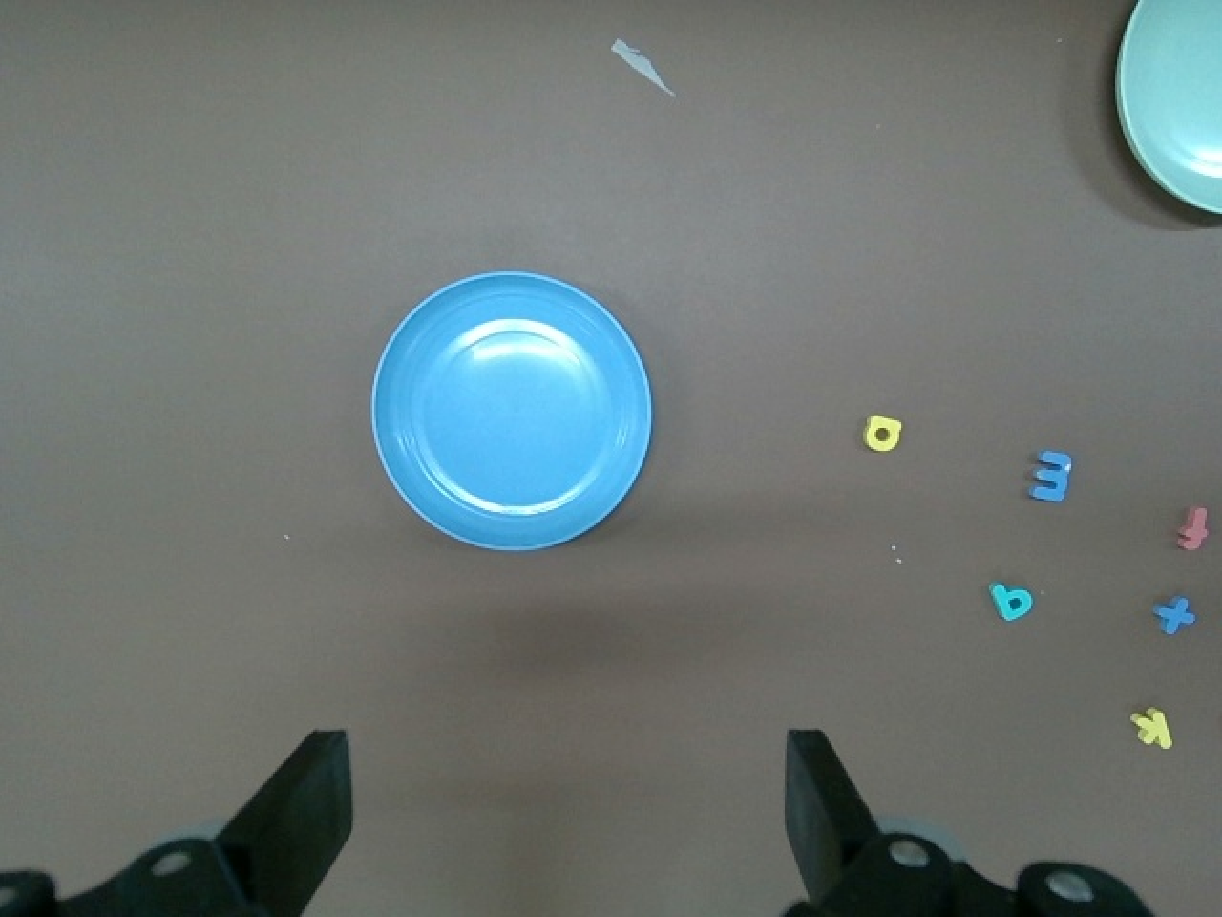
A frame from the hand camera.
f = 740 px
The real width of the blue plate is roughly 199 millimetres.
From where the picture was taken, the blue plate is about 538 millimetres away.
